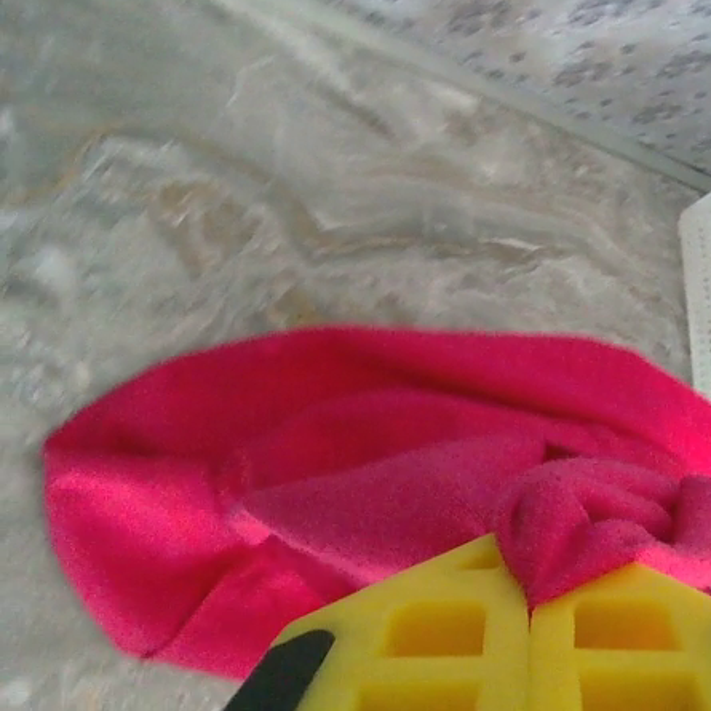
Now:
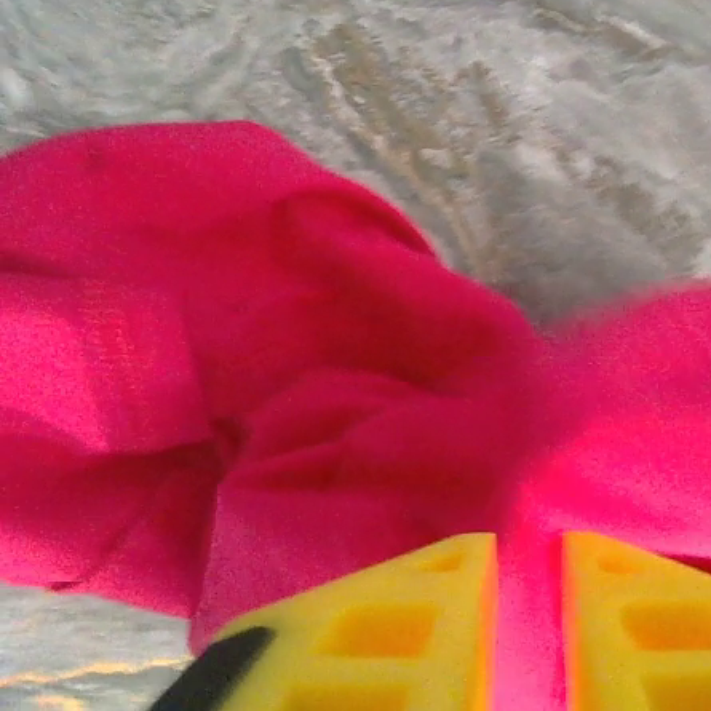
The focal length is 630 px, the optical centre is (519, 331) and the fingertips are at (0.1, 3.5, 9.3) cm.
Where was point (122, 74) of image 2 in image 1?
[147, 352]
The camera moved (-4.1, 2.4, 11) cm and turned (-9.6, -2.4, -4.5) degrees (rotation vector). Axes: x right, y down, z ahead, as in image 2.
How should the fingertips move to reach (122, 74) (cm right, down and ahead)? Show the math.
Same point in image 1: (147, 352)
Lens distortion: small
With the camera's turn undone = (147, 352) rotated by (9.6, 2.4, 4.5) degrees = (181, 219)
Parallax in y = 219 − 74 = 145 px
Pixels from centre = 219 − 331 = -112 px
Depth = (focal length × move down − pixels from centre × move ahead) / parallax = (630 × 2.4 − (-112) × 11) / 145 = (1512 − (-1232)) / 145 = 2744 / 145 = 18.9 cm
Right of the camera ≈ -12.1 cm
Down from the camera ≈ -7.9 cm
From the fingertips = (right, down, depth) − fingertips = (-12.1, -7.9, 18.9) − (0.1, 3.5, 9.3) = (-12.2, -11.4, 9.6) cm
Between the fingers? no
